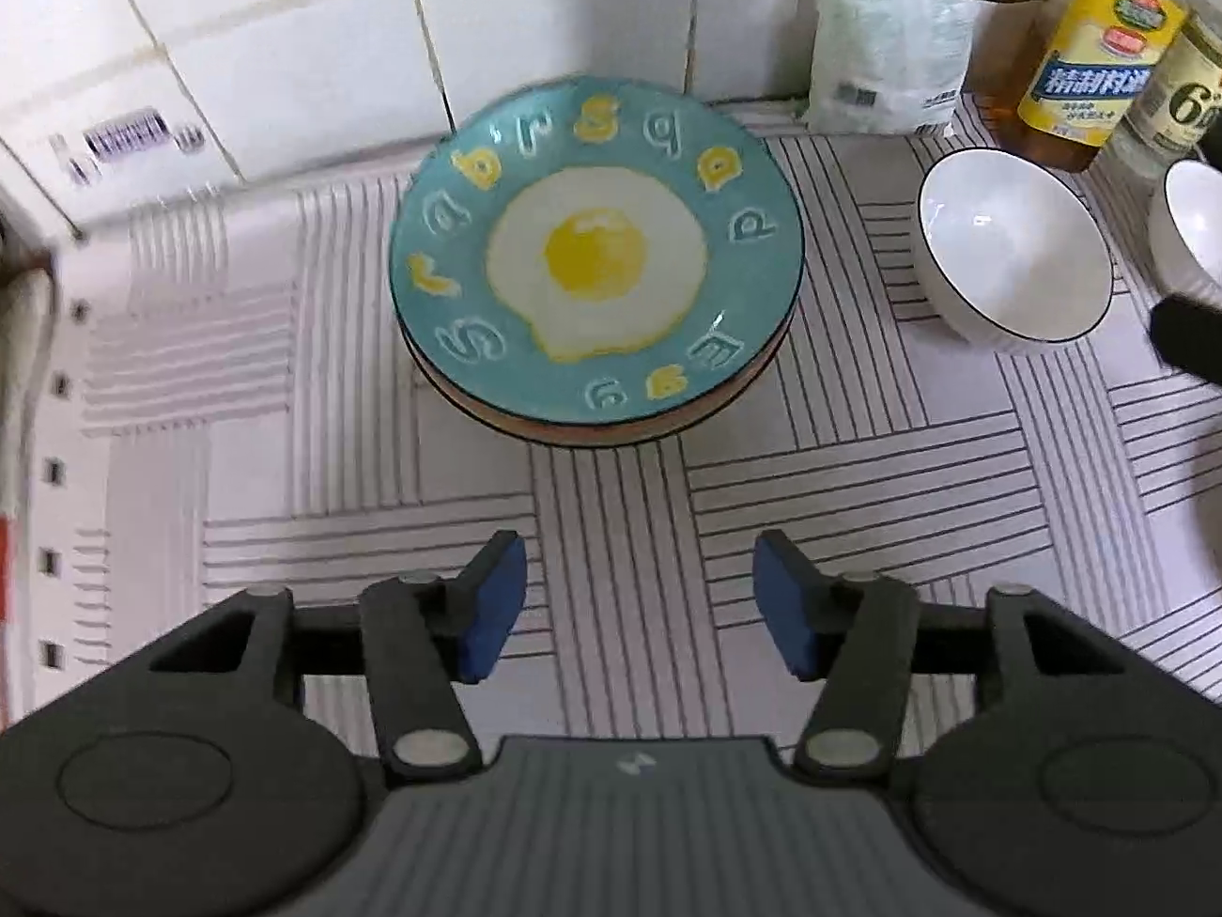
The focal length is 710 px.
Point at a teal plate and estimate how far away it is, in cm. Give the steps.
Position in the image: (595, 253)
Edges: (394, 230), (799, 277)
Size in the image = sqrt((799 - 394)^2 + (277 - 230)^2) = 408 px
Actual size ≈ 20.4 cm
Depth = focal length * actual size / size in the image = 710 * 20.4 / 408 = 35.5 cm
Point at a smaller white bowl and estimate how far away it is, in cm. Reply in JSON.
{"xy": [1012, 261], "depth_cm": 37.6}
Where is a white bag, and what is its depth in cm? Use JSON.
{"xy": [892, 37], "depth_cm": 33.7}
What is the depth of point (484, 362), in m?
0.331
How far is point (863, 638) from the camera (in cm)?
8.2
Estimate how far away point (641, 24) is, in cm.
37.2
